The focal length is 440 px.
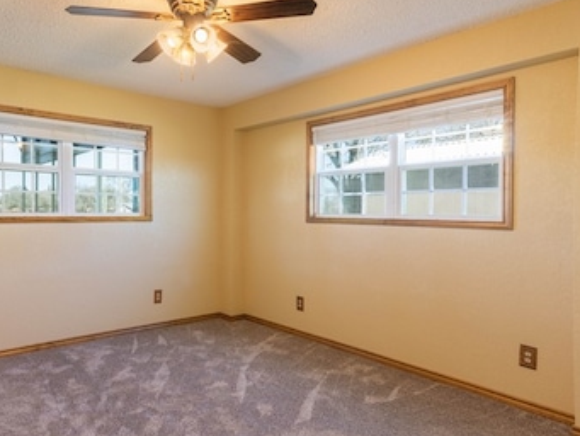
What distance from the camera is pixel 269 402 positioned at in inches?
107

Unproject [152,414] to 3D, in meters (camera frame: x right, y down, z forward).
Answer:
(-0.80, 1.12, 2.43)

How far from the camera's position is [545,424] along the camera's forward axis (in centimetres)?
275

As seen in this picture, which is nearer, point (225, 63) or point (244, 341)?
point (225, 63)

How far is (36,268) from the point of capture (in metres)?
3.32

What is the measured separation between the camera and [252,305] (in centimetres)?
471

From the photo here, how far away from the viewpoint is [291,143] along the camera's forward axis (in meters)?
4.30

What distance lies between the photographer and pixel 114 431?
2.20m

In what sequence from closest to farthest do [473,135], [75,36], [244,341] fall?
[75,36]
[473,135]
[244,341]

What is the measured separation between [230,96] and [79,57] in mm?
1576

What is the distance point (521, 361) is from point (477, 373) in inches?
11.3

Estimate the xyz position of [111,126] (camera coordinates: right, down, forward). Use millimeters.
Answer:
(-1645, -831, 3794)

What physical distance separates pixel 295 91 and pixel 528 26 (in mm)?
1764

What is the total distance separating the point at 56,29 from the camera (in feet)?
8.31

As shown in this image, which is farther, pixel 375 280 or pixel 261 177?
pixel 261 177

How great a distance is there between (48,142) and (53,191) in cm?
42

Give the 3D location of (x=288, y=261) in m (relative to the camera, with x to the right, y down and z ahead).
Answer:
(-0.06, 0.42, 4.34)

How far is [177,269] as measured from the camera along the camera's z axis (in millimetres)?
4353

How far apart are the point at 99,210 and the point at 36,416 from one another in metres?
1.96

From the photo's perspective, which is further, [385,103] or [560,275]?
[385,103]

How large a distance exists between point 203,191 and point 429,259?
230cm

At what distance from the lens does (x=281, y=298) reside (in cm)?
442

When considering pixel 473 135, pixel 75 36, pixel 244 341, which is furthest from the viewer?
pixel 244 341
